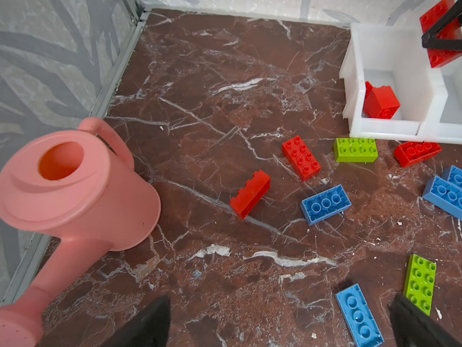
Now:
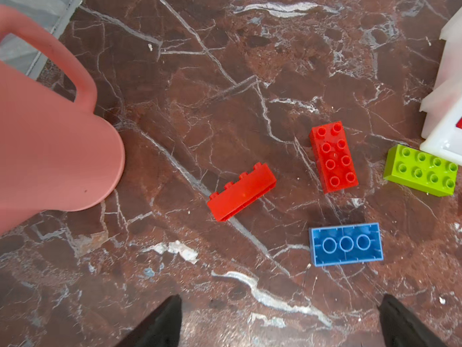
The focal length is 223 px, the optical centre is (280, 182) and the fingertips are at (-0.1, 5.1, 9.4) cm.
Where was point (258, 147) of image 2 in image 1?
[251, 167]
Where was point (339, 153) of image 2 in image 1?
[303, 152]
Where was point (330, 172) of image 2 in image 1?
[302, 164]
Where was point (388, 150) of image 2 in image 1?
[333, 145]
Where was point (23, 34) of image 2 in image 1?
[103, 130]
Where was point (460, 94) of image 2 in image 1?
[355, 100]
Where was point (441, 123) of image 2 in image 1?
[354, 118]
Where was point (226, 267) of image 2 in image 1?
[252, 250]
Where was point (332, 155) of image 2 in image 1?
[299, 155]
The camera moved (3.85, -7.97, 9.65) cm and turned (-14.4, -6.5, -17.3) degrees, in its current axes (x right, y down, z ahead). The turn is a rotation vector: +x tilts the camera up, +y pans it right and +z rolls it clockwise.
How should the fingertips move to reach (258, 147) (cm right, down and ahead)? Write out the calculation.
In image 1: (251, 167)
Lens distortion: small
Corrected for the turn = (251, 167) rotated by (14.4, 6.5, 17.3) degrees = (290, 105)
Disparity in y = 105 − 147 = -42 px
Pixels from centre = 105 − 182 = -77 px
Depth = (focal length × move down − pixels from centre × move ahead) ÷ disparity = (223 × (-7.97) − (-77) × 9.65) ÷ (-42) = (-1777.31 − (-743.05)) ÷ (-42) = -1034.26 ÷ (-42) = 24.6 cm
Right of the camera ≈ -2.4 cm
Down from the camera ≈ -3.6 cm
From the fingertips = (right, down, depth) − fingertips = (-2.4, -3.6, 24.6) − (-0.1, 5.1, 9.4) = (-2.3, -8.7, 15.2) cm
Between the fingers? no
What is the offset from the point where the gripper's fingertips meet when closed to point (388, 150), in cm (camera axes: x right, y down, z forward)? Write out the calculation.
In image 1: (333, 145)
Lens distortion: small
Corrected for the turn = (333, 145) rotated by (14.4, 6.5, 17.3) degrees = (384, 106)
Disparity in y = 106 − 150 = -44 px
Pixels from centre = 106 − 182 = -76 px
Depth = (focal length × move down − pixels from centre × move ahead) ÷ disparity = (223 × (-7.97) − (-76) × 9.65) ÷ (-44) = (-1777.31 − (-733.4)) ÷ (-44) = -1043.91 ÷ (-44) = 23.7 cm
Right of the camera ≈ 11.5 cm
Down from the camera ≈ -3.2 cm
From the fingertips = (right, down, depth) − fingertips = (11.5, -3.2, 23.7) − (-0.1, 5.1, 9.4) = (11.6, -8.3, 14.3) cm
Between the fingers? no
